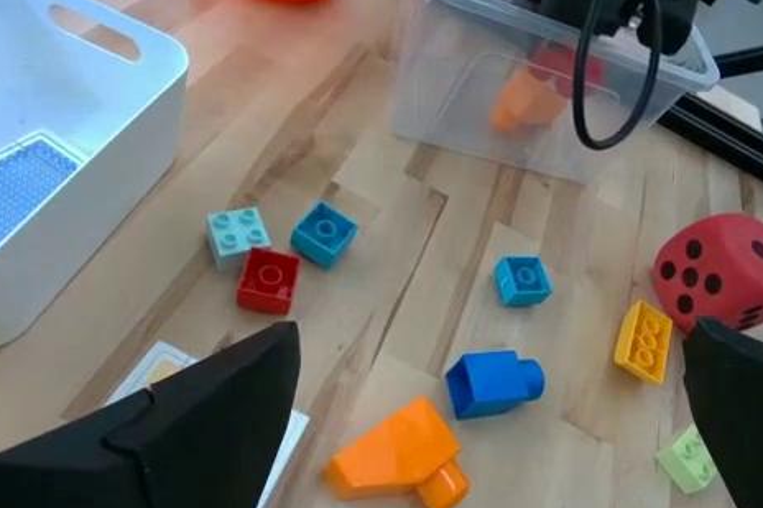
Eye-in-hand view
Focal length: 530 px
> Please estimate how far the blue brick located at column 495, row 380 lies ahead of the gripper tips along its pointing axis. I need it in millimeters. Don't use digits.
one hundred eighty-two millimetres
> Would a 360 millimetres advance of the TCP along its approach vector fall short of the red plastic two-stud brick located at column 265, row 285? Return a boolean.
false
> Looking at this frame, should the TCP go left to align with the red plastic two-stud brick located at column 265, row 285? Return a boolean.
true
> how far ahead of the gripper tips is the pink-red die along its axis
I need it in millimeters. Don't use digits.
two hundred eighty-one millimetres
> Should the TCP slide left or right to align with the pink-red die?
right
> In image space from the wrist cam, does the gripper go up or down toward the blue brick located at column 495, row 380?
down
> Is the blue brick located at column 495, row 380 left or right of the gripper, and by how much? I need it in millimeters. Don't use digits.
right twenty-three millimetres
